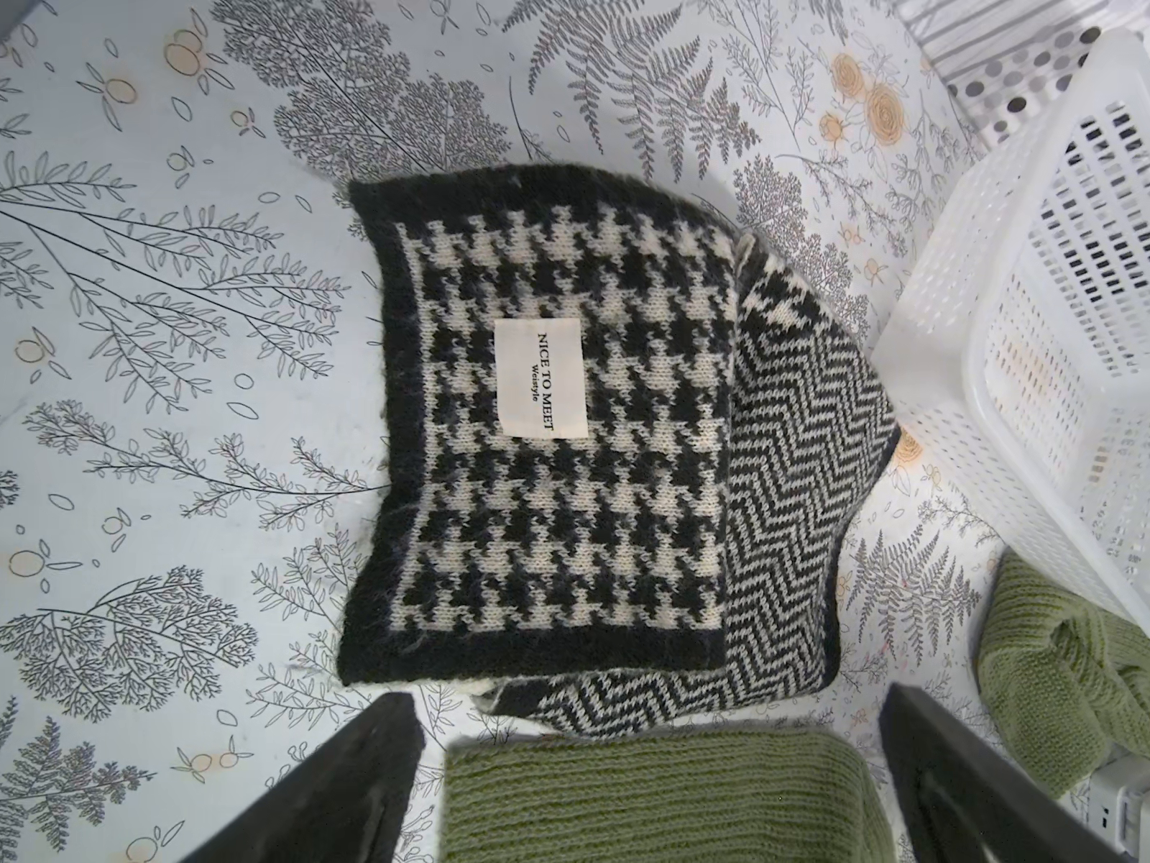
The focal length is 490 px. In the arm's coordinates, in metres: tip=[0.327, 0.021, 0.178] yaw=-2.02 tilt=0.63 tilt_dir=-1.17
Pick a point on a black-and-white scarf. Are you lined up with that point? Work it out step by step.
Black-and-white scarf: at (580, 523)
Spot straight below the gripper: (518, 560)
Error right in the image ≈ 0.026 m
Error up in the image ≈ 0.013 m
Image right, in the arm's axes = (cos(yaw), sin(yaw)) = (cos(-2.02), sin(-2.02)) = (-0.434, -0.901)
Image up, in the arm's axes = (-sin(yaw), cos(yaw)) = (0.901, -0.434)
Move = error right · image right + error up · image up = 0.026 · (-0.434, -0.901) + 0.013 · (0.901, -0.434) = (0.000, -0.029) m
New position = tip + move = (0.327, 0.021) + (0.000, -0.029) = (0.327, -0.008) m
Length of the move = √(0.000² + (-0.029)²) = 0.029 m
Lined up (within 0.02 m)? 0.029 ≥ 0.02, so no
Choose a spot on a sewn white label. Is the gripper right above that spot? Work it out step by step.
Sewn white label: at (543, 376)
Spot straight below the gripper: (518, 560)
Error right in the image ≈ 0.012 m
Error up in the image ≈ 0.072 m
Image right, in the arm's axes = (cos(yaw), sin(yaw)) = (cos(-2.02), sin(-2.02)) = (-0.434, -0.901)
Image up, in the arm's axes = (-sin(yaw), cos(yaw)) = (0.901, -0.434)
Move = error right · image right + error up · image up = 0.012 · (-0.434, -0.901) + 0.072 · (0.901, -0.434) = (0.060, -0.042) m
New position = tip + move = (0.327, 0.021) + (0.060, -0.042) = (0.387, -0.021) m
Length of the move = √(0.060² + (-0.042)²) = 0.073 m
Lined up (within 0.02 m)? 0.073 ≥ 0.02, so no
